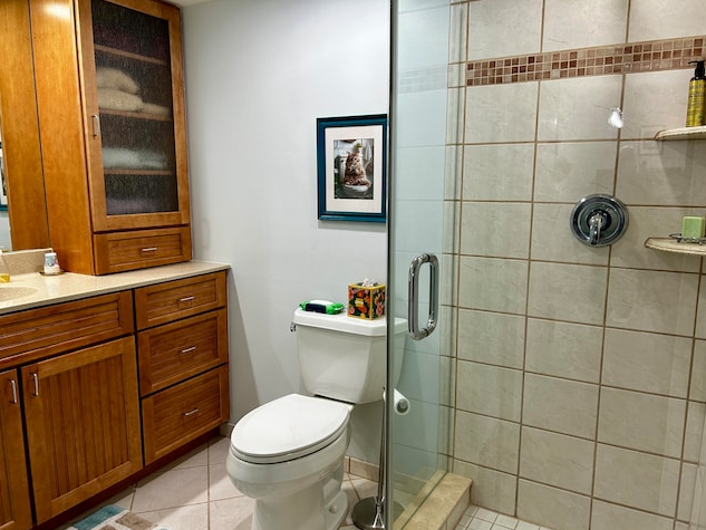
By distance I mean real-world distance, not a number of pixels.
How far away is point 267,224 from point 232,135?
1.48ft

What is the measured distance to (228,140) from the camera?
96.6 inches

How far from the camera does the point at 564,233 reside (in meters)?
1.71

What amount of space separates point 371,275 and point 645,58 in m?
1.20

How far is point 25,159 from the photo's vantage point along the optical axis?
7.48ft

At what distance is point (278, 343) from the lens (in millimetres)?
2468

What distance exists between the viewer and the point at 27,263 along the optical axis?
2.27m

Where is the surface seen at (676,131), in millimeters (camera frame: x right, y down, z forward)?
(877, -363, 1414)

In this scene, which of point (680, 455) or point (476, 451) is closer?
point (680, 455)

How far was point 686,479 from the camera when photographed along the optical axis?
5.32 feet

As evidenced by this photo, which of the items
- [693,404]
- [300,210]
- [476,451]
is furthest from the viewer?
[300,210]

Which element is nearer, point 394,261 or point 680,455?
point 394,261

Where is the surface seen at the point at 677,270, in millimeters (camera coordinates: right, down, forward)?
(974, 17, 1564)

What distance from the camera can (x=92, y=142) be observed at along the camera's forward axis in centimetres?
214

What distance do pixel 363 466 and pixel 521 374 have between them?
894 millimetres

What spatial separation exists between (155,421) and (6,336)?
745mm

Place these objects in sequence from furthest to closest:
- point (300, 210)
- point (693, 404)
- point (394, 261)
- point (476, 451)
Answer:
point (300, 210) → point (476, 451) → point (693, 404) → point (394, 261)

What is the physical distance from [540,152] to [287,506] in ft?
4.78

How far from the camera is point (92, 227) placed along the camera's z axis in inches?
85.7

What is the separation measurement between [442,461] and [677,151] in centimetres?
132

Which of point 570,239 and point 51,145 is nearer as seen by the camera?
point 570,239

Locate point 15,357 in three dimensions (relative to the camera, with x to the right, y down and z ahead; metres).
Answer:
(-1.11, 0.31, 1.73)

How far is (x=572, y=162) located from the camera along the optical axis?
1.66 meters
